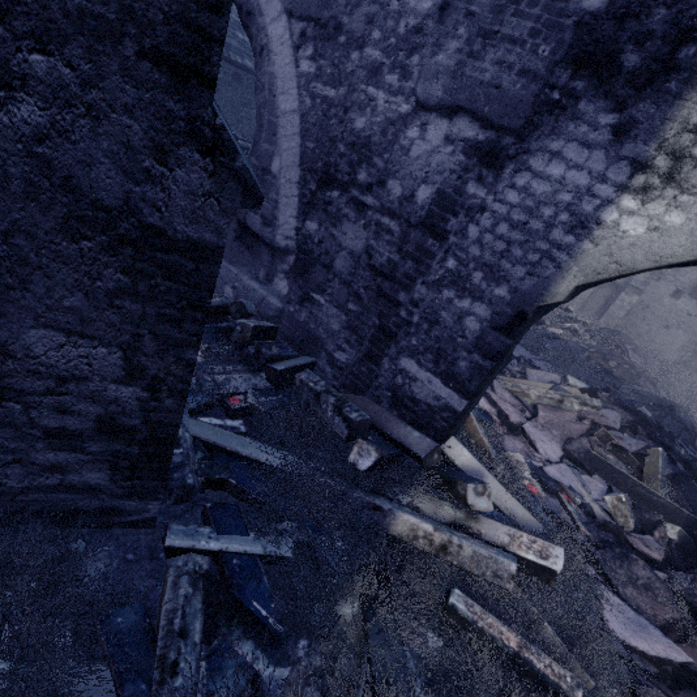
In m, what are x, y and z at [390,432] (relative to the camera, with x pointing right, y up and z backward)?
(0.38, -0.76, -3.70)

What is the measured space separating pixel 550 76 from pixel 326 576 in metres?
3.67

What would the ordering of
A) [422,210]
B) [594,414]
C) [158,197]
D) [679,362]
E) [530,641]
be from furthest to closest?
[679,362], [594,414], [422,210], [530,641], [158,197]

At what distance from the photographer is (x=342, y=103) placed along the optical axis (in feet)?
12.5

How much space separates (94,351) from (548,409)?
6.35 m

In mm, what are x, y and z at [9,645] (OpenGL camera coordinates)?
(-1432, -1257, -1687)

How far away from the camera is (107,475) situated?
7.32ft

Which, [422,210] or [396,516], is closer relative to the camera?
[396,516]

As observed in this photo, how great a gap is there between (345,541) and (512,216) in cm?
266

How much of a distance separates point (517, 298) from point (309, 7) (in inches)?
123

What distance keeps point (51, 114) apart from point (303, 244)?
301 centimetres

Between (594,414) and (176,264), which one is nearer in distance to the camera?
(176,264)

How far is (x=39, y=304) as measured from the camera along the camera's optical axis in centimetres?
166

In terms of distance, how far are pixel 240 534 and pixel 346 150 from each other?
3291mm

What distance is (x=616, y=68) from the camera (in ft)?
9.03

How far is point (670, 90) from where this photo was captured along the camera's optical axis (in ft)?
8.64

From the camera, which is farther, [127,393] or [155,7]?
[127,393]

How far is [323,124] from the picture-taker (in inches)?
155

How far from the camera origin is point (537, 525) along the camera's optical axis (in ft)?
12.0

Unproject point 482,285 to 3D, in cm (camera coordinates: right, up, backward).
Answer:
(107, 50, -338)

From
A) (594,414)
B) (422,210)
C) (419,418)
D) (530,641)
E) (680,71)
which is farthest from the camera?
(594,414)

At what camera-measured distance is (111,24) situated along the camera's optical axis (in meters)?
1.31

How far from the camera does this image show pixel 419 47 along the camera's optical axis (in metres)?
3.39
